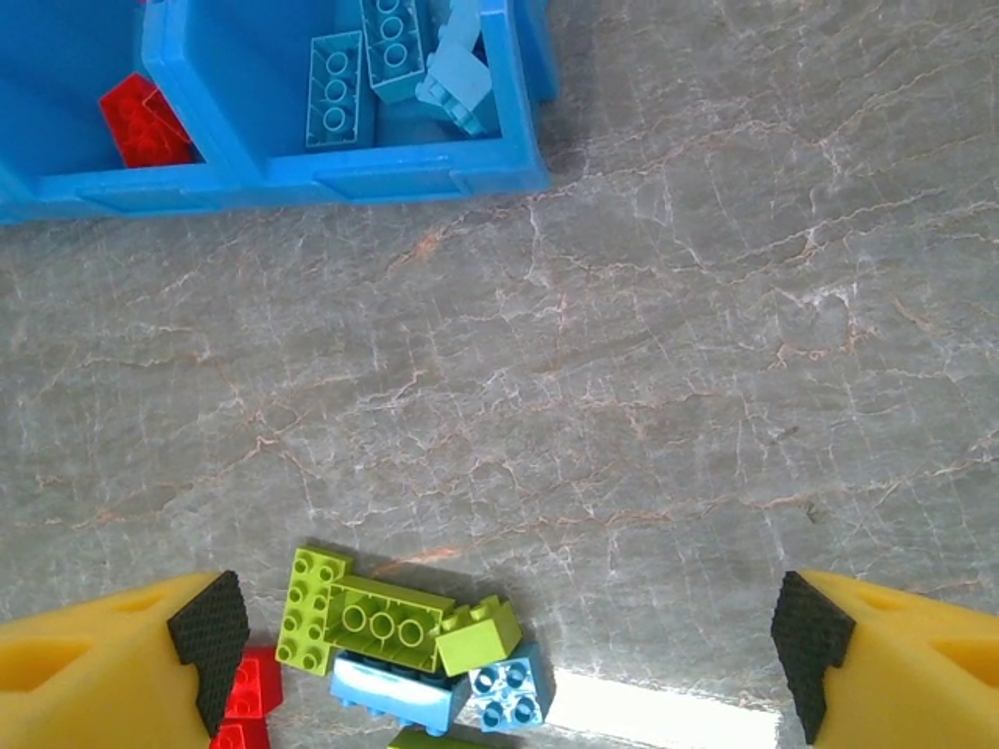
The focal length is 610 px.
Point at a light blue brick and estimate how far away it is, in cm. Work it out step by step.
Location: (417, 698)
Endpoints: (331, 681), (460, 708)
Size in pixels = √((460 - 331)² + (708 - 681)²) = 132 px
Physical size ≈ 6.6 cm
Depth = focal length × physical size / size in pixels = 610 × 6.6 / 132 = 30.5 cm
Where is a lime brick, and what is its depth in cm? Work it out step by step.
Location: (479, 635)
Endpoints: (437, 648), (517, 621)
Size in pixels = √((517 - 437)² + (648 - 621)²) = 84 px
Physical size ≈ 4.2 cm
Depth = focal length × physical size / size in pixels = 610 × 4.2 / 84 = 30.5 cm
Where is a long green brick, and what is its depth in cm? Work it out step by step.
Location: (380, 620)
Endpoints: (376, 657), (394, 585)
Size in pixels = √((394 - 376)² + (657 - 585)²) = 74 px
Physical size ≈ 3.6 cm
Depth = focal length × physical size / size in pixels = 610 × 3.6 / 74 = 29.7 cm
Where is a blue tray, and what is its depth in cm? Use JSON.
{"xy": [227, 61], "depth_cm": 27.8}
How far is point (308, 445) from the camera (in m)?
0.351
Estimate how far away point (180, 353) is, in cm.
38.0
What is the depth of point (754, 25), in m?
0.304
